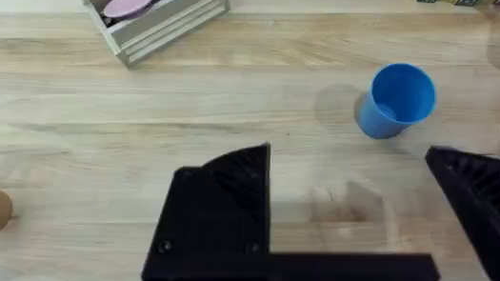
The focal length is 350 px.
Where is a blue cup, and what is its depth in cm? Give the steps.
Position in the image: (398, 105)
Endpoints: (358, 119), (430, 78)
Size in the image = √((430 − 358)² + (119 − 78)²) = 83 px
Physical size ≈ 10.5 cm
Depth = focal length × physical size ÷ size in the image = 350 × 10.5 ÷ 83 = 44.3 cm
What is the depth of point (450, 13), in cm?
54.9
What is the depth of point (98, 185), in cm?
50.3
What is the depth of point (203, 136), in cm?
49.6
